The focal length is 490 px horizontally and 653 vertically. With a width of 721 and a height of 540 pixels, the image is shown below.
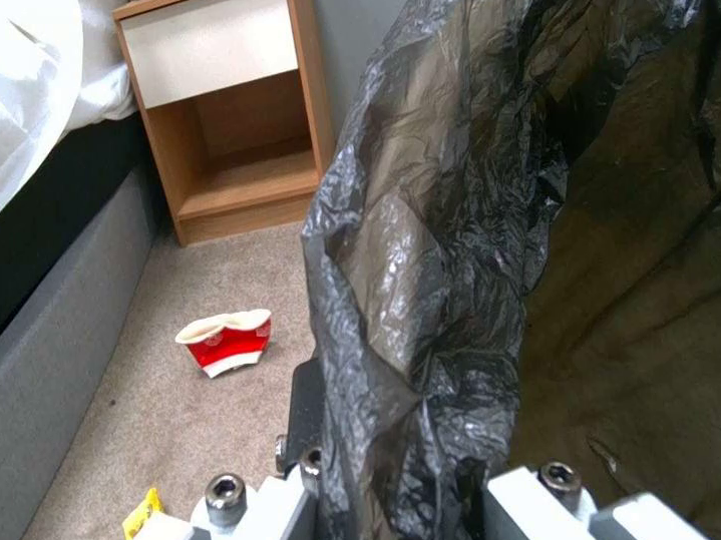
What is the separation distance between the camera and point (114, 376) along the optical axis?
833mm

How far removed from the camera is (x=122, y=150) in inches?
40.46

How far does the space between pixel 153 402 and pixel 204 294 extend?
9.36 inches

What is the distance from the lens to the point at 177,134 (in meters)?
1.143

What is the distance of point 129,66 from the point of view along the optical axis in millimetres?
979

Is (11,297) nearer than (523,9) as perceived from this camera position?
No

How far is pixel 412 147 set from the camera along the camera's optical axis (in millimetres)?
124

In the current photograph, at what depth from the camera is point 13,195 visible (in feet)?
2.198

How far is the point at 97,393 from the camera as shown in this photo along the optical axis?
0.811 meters

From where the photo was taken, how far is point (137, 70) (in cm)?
98.2

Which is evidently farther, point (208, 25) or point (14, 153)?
point (208, 25)

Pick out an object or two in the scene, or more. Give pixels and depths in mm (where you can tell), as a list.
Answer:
- crinkled black bag (447, 245): 123 mm
- red-and-white pack (228, 338)

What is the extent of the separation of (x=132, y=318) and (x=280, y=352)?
35.4cm

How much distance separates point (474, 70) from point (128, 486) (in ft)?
2.245

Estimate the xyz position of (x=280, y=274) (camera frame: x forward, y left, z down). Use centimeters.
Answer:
(97.2, 16.0, 0.7)

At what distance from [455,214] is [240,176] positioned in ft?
3.709

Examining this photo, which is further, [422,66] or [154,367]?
[154,367]

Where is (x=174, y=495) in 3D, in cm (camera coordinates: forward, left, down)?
(62.6, 24.7, 22.6)
